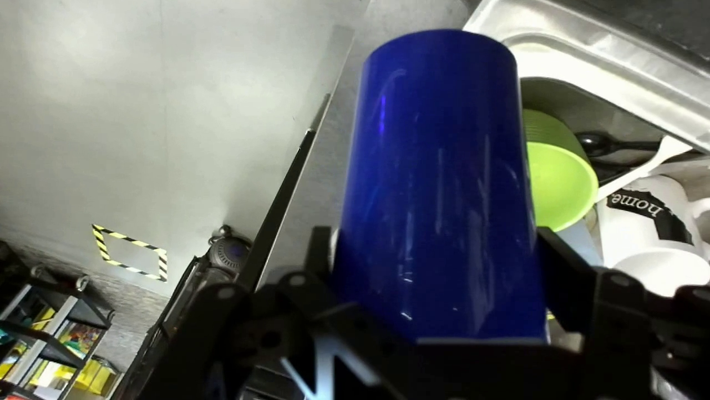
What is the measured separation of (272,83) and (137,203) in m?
1.075

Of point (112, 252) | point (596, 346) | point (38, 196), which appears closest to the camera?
point (596, 346)

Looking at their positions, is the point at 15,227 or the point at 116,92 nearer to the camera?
the point at 116,92

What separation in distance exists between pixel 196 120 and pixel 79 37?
432mm

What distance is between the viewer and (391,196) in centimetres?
12.8

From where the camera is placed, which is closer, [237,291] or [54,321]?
[237,291]

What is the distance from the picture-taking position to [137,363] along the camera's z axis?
1.539 meters

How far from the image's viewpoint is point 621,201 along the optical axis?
0.426 m

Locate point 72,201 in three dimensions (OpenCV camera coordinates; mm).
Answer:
(-1440, 7, 2072)

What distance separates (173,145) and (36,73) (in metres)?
0.520

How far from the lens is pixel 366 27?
26.5cm

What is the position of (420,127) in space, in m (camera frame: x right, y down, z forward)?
(0.021, -0.024, 0.133)

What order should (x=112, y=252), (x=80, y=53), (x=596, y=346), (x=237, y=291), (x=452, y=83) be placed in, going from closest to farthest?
(x=596, y=346)
(x=237, y=291)
(x=452, y=83)
(x=80, y=53)
(x=112, y=252)

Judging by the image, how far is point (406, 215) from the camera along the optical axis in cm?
12.3

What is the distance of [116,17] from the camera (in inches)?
49.15

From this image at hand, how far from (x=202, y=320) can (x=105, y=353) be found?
463.8 centimetres

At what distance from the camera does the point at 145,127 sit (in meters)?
1.577

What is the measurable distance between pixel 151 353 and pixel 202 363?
1714 mm

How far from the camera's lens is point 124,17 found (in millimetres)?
1243

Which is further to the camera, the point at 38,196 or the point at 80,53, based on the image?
the point at 38,196

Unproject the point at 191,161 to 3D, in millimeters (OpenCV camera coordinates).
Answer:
(-670, -158, 1665)

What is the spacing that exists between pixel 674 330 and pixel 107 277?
3.074 meters

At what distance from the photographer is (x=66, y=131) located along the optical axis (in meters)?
1.687
